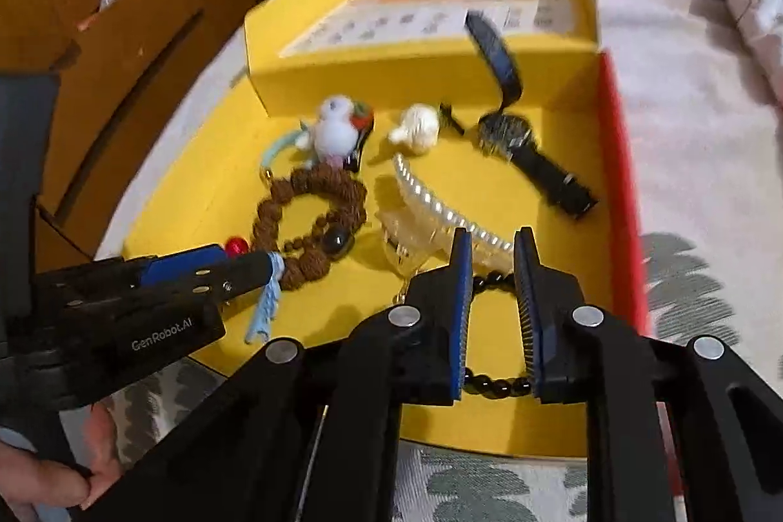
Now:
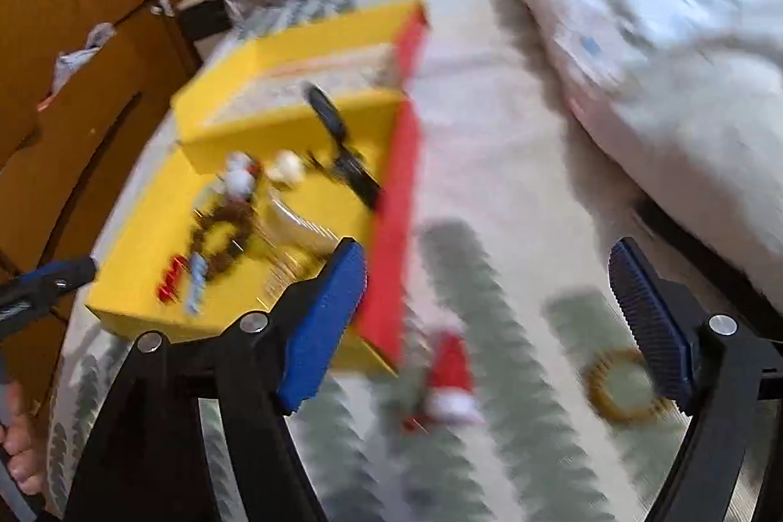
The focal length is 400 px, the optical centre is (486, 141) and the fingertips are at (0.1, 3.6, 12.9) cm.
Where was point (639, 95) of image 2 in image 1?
out of view
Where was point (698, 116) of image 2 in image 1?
out of view
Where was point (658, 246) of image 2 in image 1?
out of view
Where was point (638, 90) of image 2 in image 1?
out of view
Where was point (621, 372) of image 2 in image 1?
out of view
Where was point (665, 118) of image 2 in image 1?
out of view
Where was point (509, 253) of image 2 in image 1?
[738, 284]
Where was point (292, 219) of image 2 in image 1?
[432, 209]
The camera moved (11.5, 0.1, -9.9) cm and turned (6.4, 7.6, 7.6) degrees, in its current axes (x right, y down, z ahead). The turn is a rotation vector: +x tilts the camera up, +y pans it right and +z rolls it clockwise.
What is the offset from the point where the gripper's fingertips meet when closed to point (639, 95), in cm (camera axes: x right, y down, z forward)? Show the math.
In image 1: out of view, so can't triangulate
Depth by eye ≈ 31.4 cm
Right of the camera ≈ 12.7 cm
Down from the camera ≈ -3.8 cm
Offset = (right, down, depth) − fingertips = (12.7, -3.8, 31.4) − (0.1, 3.6, 12.9) = (12.6, -7.4, 18.5) cm
Between the fingers? no
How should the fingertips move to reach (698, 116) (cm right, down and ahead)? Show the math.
In image 1: out of view, so can't triangulate
Depth by eye ≈ 25.9 cm
Right of the camera ≈ 15.3 cm
Down from the camera ≈ -1.8 cm
Offset = (right, down, depth) − fingertips = (15.3, -1.8, 25.9) − (0.1, 3.6, 12.9) = (15.2, -5.4, 13.0) cm
Between the fingers? no
